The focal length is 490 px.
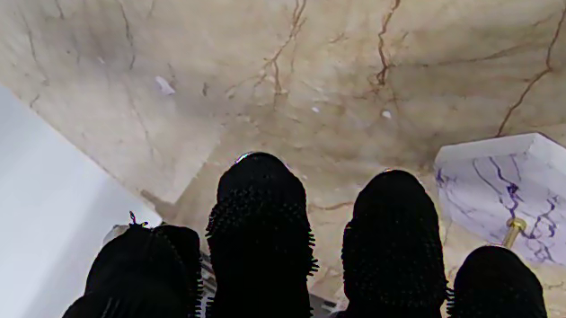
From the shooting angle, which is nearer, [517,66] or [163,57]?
[517,66]

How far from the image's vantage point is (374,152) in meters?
0.305

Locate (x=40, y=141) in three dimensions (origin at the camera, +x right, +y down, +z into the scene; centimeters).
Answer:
(-74.9, -5.2, 150.2)

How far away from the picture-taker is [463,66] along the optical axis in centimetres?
21.4

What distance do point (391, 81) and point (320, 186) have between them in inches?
6.06

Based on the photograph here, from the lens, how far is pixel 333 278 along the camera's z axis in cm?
58.1

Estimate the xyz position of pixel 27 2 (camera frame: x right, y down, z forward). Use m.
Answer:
(-0.213, -0.129, 0.418)

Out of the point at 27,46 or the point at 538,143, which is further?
the point at 27,46

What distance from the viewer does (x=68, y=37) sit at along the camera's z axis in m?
0.433

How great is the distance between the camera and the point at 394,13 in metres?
0.214

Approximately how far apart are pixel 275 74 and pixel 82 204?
4.837ft

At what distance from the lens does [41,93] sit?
0.638 m

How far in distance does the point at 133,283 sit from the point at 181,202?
0.620 metres

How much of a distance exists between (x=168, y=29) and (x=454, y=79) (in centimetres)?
18.8

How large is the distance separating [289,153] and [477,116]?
6.42 inches

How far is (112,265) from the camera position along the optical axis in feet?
0.307

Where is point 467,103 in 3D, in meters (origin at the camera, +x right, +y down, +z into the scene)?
(0.082, -0.024, 0.229)

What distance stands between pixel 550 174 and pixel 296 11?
0.445ft

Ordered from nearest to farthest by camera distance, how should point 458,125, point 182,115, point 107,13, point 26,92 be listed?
point 458,125 → point 107,13 → point 182,115 → point 26,92

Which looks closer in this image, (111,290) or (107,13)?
(111,290)

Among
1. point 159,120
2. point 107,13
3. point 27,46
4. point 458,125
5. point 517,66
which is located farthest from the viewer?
point 27,46

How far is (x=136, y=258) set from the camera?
0.315ft

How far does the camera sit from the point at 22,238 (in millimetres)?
1485
